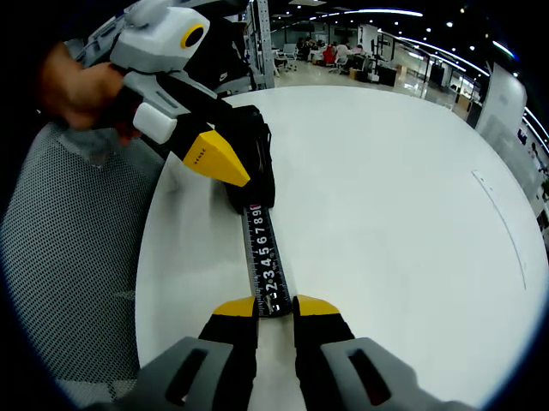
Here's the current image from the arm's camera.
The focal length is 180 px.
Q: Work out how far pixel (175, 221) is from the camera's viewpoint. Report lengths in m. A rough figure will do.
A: 0.18 m
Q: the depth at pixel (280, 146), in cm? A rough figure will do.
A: 24 cm
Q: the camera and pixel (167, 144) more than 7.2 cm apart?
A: Yes
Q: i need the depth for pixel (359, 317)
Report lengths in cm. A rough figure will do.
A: 11 cm
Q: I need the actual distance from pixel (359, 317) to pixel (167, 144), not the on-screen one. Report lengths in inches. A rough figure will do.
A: 7 in
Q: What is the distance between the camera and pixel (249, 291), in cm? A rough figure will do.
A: 13 cm
